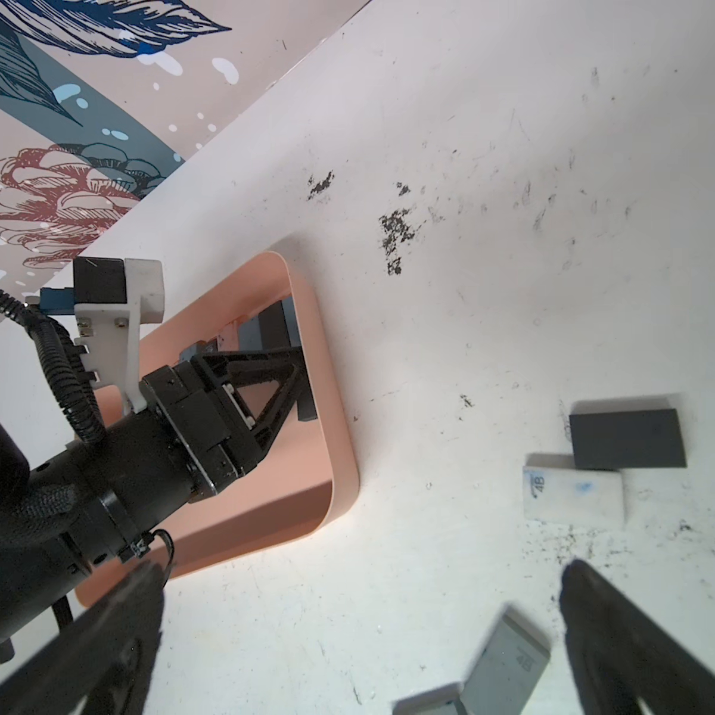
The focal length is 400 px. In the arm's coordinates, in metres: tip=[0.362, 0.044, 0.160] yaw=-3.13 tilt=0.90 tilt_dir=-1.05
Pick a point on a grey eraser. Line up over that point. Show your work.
Grey eraser: at (510, 666)
Spot straight below the gripper: (507, 529)
Gap right in the image ≈ -0.003 m
Gap up in the image ≈ -0.058 m
Image right, in the arm's axes = (cos(yaw), sin(yaw)) = (cos(-3.13), sin(-3.13)) = (-1.000, -0.012)
Image up, in the arm's axes = (-sin(yaw), cos(yaw)) = (0.012, -1.000)
Move = gap right × image right + gap up × image up = -0.003 × (-1.000, -0.012) + (-0.058) × (0.012, -1.000) = (0.002, 0.058) m
New position = tip + move = (0.362, 0.044) + (0.002, 0.058) = (0.364, 0.102) m
Length of the move = √(0.002² + 0.058²) = 0.058 m
Already lined up (within 0.02 m)? 0.058 ≥ 0.02, so no
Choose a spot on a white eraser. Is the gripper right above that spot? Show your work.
White eraser: at (577, 497)
Spot straight below the gripper: (507, 529)
Gap right in the image ≈ 0.036 m
Gap up in the image ≈ 0.016 m
Image right, in the arm's axes = (cos(yaw), sin(yaw)) = (cos(-3.13), sin(-3.13)) = (-1.000, -0.012)
Image up, in the arm's axes = (-sin(yaw), cos(yaw)) = (0.012, -1.000)
Move = gap right × image right + gap up × image up = 0.036 × (-1.000, -0.012) + 0.016 × (0.012, -1.000) = (-0.036, -0.016) m
New position = tip + move = (0.362, 0.044) + (-0.036, -0.016) = (0.326, 0.028) m
Length of the move = √((-0.036)² + (-0.016)²) = 0.039 m
Lined up (within 0.02 m)? 0.039 ≥ 0.02, so no
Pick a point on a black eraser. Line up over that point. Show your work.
Black eraser: at (617, 440)
Spot straight below the gripper: (507, 529)
Gap right in the image ≈ 0.056 m
Gap up in the image ≈ 0.040 m
Image right, in the arm's axes = (cos(yaw), sin(yaw)) = (cos(-3.13), sin(-3.13)) = (-1.000, -0.012)
Image up, in the arm's axes = (-sin(yaw), cos(yaw)) = (0.012, -1.000)
Move = gap right × image right + gap up × image up = 0.056 × (-1.000, -0.012) + 0.040 × (0.012, -1.000) = (-0.056, -0.041) m
New position = tip + move = (0.362, 0.044) + (-0.056, -0.041) = (0.306, 0.003) m
Length of the move = √((-0.056)² + (-0.041)²) = 0.069 m
Already lined up (within 0.02 m)? 0.069 ≥ 0.02, so no
